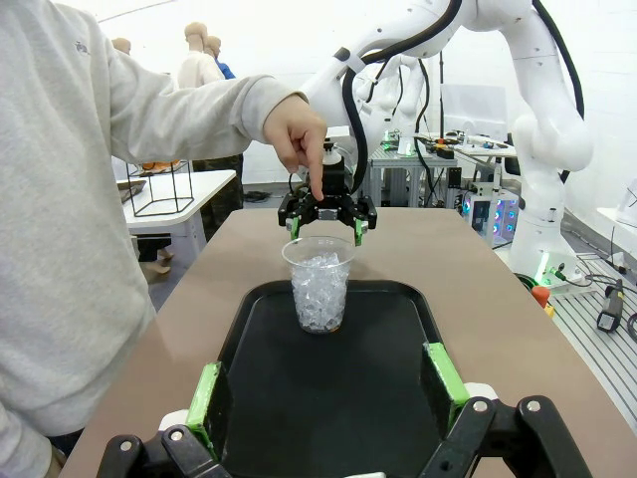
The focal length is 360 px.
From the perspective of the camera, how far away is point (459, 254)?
0.67m

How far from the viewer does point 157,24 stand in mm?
3177

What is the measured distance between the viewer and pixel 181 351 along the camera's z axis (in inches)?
16.95

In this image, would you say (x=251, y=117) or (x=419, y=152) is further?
(x=419, y=152)

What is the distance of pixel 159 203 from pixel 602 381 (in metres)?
1.17

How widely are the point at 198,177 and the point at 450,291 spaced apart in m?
1.02

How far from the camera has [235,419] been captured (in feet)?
1.09

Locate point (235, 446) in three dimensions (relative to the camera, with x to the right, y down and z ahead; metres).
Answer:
(-0.080, 0.190, 0.300)

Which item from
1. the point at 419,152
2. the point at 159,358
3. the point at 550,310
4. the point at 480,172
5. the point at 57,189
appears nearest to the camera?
the point at 57,189

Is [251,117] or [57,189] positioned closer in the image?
[57,189]

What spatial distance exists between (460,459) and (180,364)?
403 millimetres

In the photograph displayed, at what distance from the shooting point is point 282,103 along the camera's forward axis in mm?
437

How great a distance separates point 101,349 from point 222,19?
12.473ft

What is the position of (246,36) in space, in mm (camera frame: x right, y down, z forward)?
(-758, -2156, 3246)

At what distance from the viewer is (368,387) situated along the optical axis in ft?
1.22

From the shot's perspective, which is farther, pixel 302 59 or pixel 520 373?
pixel 302 59

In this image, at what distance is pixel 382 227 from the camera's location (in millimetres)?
792

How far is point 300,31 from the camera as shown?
3219 mm

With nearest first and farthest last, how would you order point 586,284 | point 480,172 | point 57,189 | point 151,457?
point 151,457, point 57,189, point 586,284, point 480,172

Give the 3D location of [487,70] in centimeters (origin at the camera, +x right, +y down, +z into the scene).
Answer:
(190.5, -199.4, 347.2)

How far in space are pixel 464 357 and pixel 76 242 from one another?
19.16 inches

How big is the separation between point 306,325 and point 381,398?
147mm

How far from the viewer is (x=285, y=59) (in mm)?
3349
